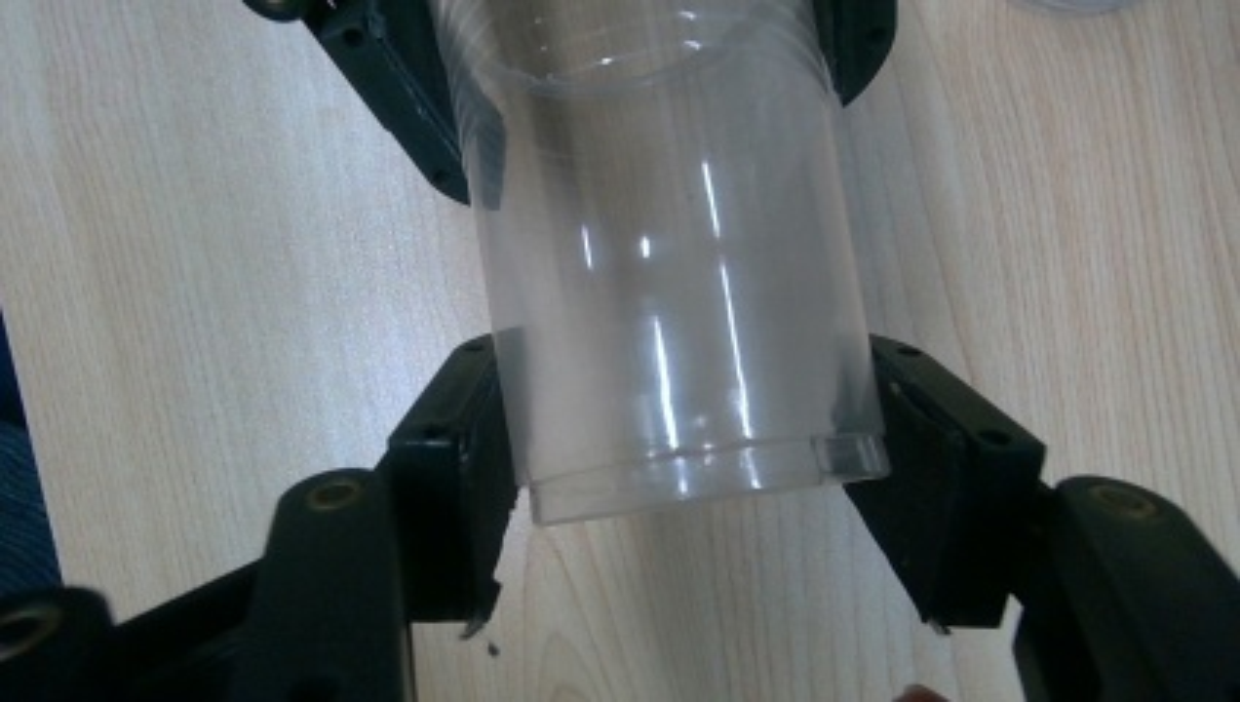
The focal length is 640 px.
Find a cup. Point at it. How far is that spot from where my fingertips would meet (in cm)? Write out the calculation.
Where the fingertips would meet: at (669, 387), depth ≈ 11.2 cm
Cup: at (647, 109), depth ≈ 7.7 cm
Ahead = object depth - fingertip depth = 7.7 - 11.2 = -3.5 cm
Right of the fingertips ≈ -0.5 cm
Down from the fingertips ≈ -3.6 cm
Straight-line distance = √(ahead² + right² + down²) = √((-3.5)² + (-0.5)² + (-3.6)²) = 5.0 cm
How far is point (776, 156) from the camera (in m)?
0.079
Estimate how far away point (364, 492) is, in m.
0.065
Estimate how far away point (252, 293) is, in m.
0.167
